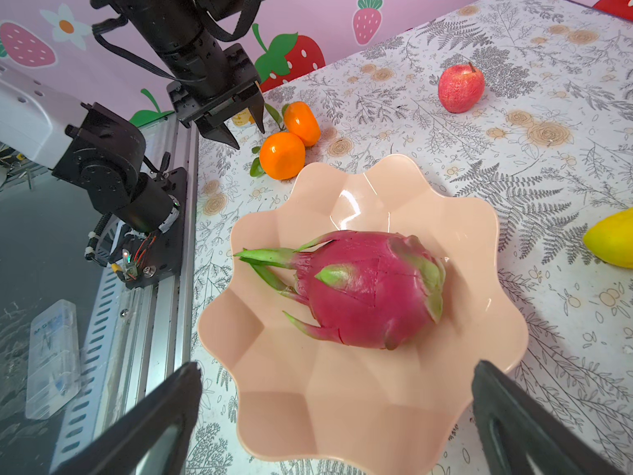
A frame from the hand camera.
Lowering the maximum range of a depth filter until one of the red-pink fruit seen at 463,78 or the magenta dragon fruit seen at 369,279 is dropped, which goes first?
[a] the magenta dragon fruit
[b] the red-pink fruit
b
Suppose you tipped the photo onto its side so its top edge faced right. Which of the magenta dragon fruit seen at 369,279 or the red-pink fruit seen at 463,78 would sit nearer the right edge?
[a] the magenta dragon fruit
[b] the red-pink fruit
b
Seen from the wrist camera, if a straight sideways move brings the gripper against the red-pink fruit seen at 463,78, which side of the red-pink fruit seen at 463,78, right or left, gets touched?
[a] left
[b] right
a
